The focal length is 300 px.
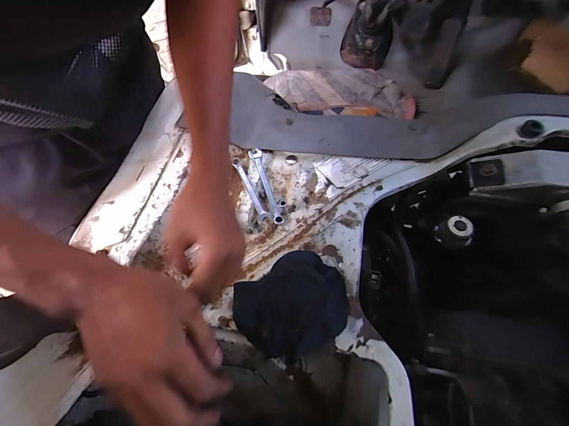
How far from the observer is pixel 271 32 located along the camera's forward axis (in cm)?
101.1

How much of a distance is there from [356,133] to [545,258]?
14.00 inches

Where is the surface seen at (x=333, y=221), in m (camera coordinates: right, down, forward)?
(0.073, 0.012, 0.444)

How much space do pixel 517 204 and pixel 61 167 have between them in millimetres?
643

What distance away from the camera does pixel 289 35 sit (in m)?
1.01

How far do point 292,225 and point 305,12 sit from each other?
849 millimetres

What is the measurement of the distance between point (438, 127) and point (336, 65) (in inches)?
22.58

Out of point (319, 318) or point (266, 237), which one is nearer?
point (319, 318)

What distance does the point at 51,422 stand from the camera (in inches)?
11.65

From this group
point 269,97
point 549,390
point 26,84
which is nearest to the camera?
point 26,84

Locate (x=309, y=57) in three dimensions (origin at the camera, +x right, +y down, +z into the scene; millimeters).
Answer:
(85, -531, 1011)

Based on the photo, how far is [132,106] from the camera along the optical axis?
0.47m

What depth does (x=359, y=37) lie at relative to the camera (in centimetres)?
88.9

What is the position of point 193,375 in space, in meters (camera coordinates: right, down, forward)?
(-0.075, 0.135, 0.246)

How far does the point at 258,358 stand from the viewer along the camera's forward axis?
15.97 inches

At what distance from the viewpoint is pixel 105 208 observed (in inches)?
18.37

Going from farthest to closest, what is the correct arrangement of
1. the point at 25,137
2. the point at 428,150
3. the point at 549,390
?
1. the point at 428,150
2. the point at 25,137
3. the point at 549,390

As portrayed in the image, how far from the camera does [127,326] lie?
24.0 centimetres

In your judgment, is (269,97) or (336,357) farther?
(269,97)

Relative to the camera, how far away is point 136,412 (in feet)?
0.79

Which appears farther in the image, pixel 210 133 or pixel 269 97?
pixel 269 97

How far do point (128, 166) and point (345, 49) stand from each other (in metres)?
0.78

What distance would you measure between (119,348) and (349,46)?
0.99m
